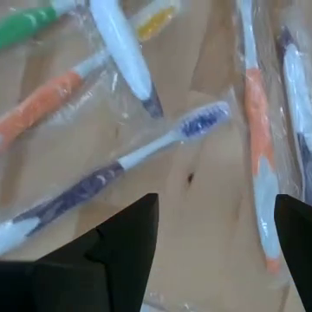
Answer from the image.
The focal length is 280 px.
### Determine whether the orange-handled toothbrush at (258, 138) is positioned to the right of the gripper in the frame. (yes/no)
Yes.

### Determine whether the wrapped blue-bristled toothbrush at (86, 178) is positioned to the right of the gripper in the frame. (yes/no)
No.

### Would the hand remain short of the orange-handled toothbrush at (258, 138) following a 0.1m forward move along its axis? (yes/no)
No.

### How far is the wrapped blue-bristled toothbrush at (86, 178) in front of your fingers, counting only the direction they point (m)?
0.044

